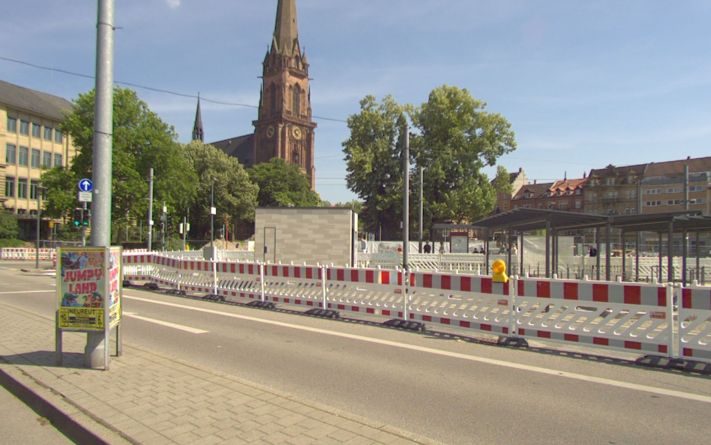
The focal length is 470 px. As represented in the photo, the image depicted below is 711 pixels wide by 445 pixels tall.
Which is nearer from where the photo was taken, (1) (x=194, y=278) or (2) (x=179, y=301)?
(2) (x=179, y=301)

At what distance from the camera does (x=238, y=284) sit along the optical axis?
805 inches

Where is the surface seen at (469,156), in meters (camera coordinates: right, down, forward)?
(13.17, -7.42, 54.70)

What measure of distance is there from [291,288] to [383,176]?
40.9 meters

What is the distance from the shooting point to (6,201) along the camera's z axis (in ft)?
209

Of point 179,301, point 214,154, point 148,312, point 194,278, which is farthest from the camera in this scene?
point 214,154

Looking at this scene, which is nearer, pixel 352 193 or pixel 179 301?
pixel 179 301

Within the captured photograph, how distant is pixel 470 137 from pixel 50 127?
6075 centimetres

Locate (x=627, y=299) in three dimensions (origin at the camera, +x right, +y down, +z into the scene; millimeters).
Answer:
(3774, 1040, 6600)

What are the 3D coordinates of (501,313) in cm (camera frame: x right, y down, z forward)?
(333, 202, 1083)

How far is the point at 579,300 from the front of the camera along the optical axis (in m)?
7.08

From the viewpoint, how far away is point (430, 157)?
5828 centimetres

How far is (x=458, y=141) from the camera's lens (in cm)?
6067

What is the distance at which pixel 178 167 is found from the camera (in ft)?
199

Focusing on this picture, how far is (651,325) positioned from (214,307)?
1023 cm

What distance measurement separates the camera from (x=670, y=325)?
424 inches

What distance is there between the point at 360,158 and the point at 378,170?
3189mm

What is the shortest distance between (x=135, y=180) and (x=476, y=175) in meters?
41.8

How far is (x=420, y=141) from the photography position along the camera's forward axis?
65.8m

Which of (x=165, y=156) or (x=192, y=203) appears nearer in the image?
(x=165, y=156)

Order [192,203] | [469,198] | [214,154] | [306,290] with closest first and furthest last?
[306,290], [469,198], [192,203], [214,154]

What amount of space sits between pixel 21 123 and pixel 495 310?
75886mm

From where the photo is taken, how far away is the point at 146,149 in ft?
204
